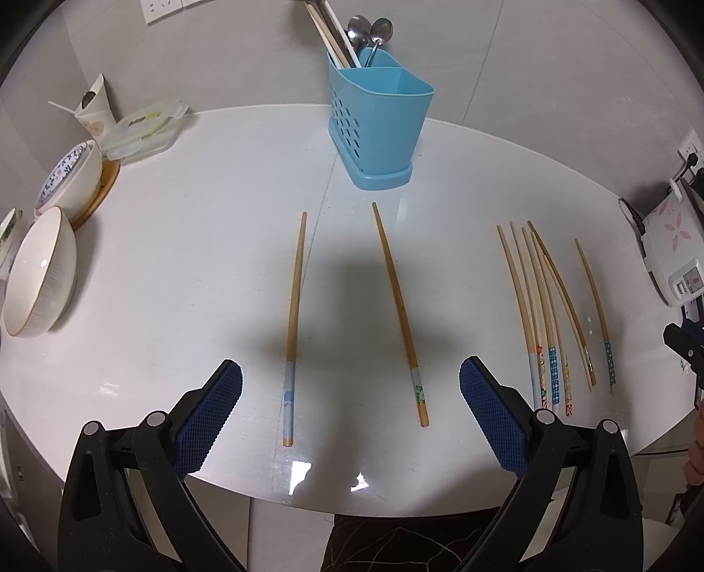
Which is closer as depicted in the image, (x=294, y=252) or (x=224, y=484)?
(x=224, y=484)

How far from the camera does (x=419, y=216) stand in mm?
300

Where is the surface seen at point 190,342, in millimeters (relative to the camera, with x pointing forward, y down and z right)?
(235, 54, -159)

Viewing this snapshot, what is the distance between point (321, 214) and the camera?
297 millimetres

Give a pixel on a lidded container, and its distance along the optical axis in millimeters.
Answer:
(141,130), 299 millimeters

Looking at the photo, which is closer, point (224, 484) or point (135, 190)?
point (224, 484)

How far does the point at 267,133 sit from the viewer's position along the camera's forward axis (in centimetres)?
35.8

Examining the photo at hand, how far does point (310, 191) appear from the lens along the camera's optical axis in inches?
12.21

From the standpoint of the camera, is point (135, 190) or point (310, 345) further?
point (135, 190)

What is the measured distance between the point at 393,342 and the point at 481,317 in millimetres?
98

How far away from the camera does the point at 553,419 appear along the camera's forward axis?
0.192ft

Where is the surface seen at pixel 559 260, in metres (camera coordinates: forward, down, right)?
(0.289, -0.039, 0.289)

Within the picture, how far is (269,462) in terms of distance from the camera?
19.7cm

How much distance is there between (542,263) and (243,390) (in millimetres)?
374

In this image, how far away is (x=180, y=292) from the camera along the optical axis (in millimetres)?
255

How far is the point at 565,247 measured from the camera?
0.298 m

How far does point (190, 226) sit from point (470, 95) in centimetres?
45.9

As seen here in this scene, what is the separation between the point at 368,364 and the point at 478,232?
204 mm
